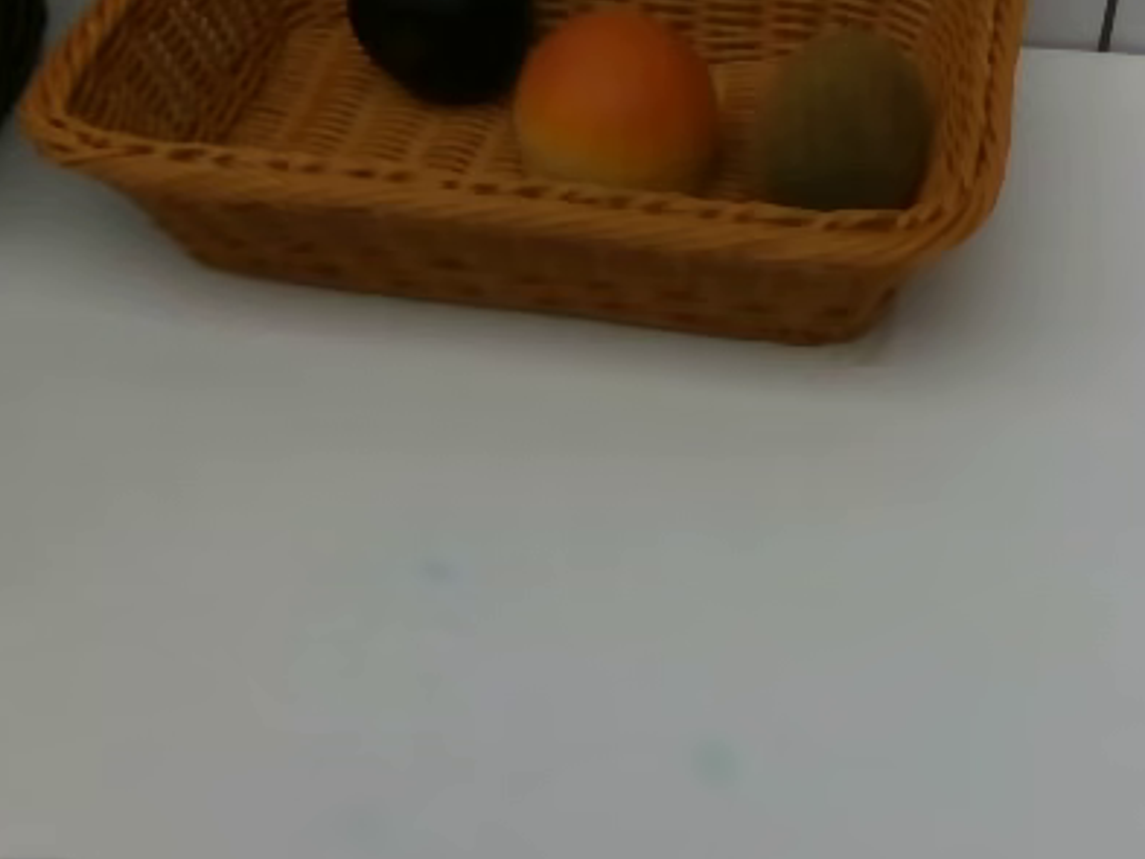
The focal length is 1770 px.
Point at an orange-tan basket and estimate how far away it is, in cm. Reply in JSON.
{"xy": [211, 88], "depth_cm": 61.8}
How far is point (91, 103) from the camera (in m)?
0.553
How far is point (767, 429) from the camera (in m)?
0.528
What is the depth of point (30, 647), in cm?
47.4
